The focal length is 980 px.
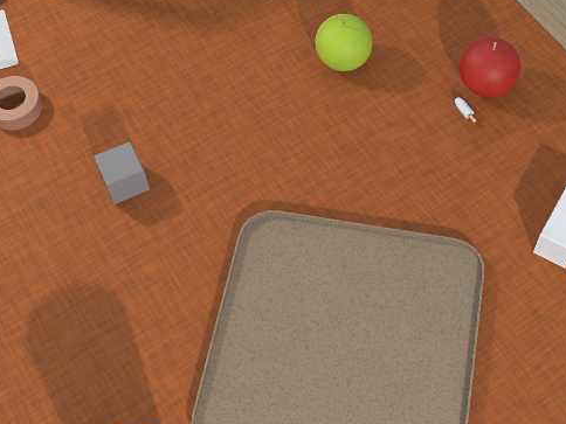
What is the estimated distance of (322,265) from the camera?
0.98 meters

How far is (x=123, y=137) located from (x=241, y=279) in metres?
0.22

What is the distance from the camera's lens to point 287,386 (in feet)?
3.01

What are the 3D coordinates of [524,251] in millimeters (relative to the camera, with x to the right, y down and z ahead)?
(244, 40, 977)

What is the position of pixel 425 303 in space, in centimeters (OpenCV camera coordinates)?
(13.9, 8.9, 95.1)

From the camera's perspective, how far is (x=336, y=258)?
980mm

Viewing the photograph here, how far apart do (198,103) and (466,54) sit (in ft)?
0.98

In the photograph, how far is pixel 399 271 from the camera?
0.97 metres

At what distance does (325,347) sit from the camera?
93.4 centimetres

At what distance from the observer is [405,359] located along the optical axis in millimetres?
924

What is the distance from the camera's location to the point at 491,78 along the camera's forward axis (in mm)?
1026

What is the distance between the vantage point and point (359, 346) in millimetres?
933

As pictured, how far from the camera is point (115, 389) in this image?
92.8 centimetres

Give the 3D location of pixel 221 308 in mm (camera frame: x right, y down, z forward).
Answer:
(-59, 94, 952)
